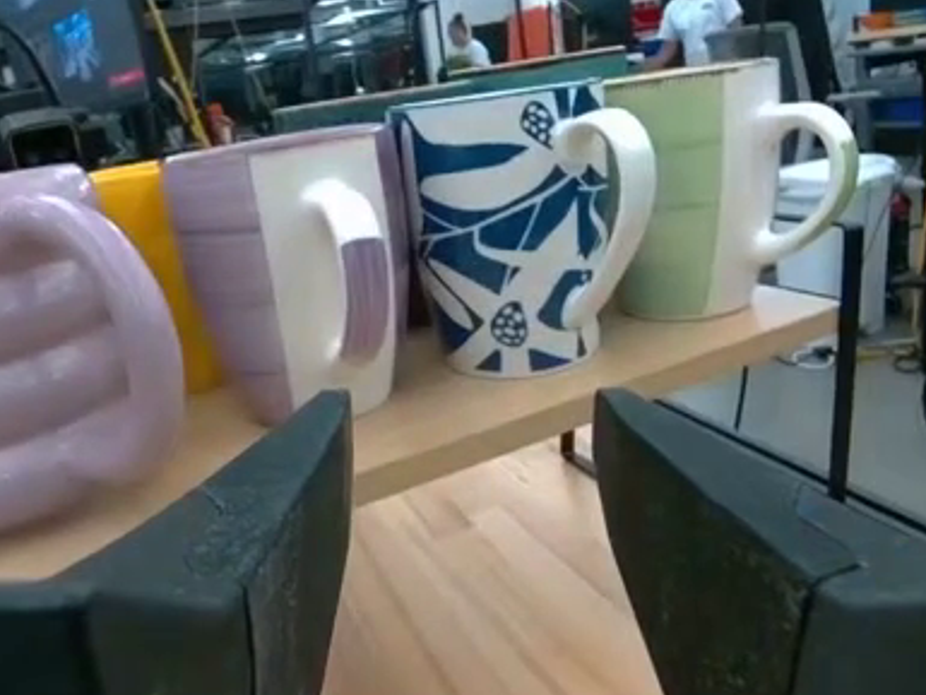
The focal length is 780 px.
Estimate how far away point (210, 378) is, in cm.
34.4
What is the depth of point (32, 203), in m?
0.214
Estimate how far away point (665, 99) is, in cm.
30.0
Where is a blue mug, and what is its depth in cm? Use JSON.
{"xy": [523, 256], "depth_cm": 28.3}
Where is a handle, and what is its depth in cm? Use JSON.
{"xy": [609, 123], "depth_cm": 25.2}
